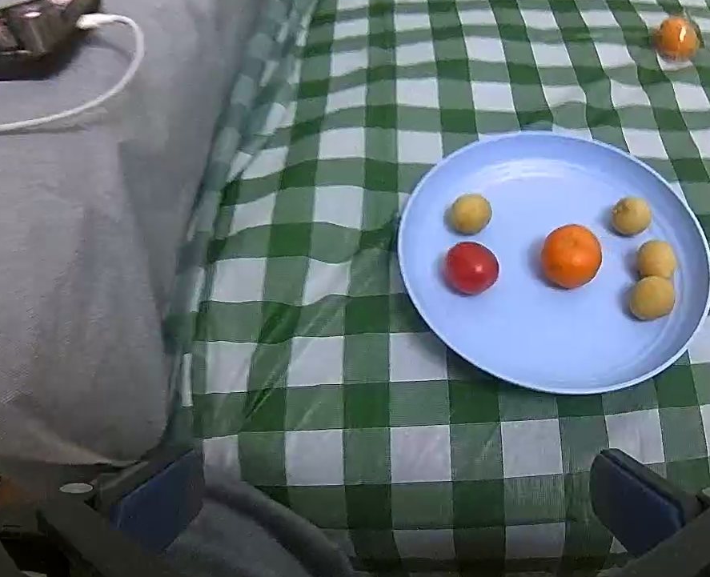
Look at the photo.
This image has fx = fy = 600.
From where the picture was taken, the point at (208, 218) is about fifteen inches away.
The segment joining the point at (416, 222) and the point at (208, 218) has a length of five inches.
From where the picture was taken, the point at (302, 211) is about fifteen inches away.
The actual distance between the point at (128, 112) and the point at (530, 213) is close to ten inches.
In camera coordinates, the point at (656, 250) has a depth of thirteen inches.
Of the point at (530, 213) and the point at (128, 112), the camera is farther from the point at (530, 213).
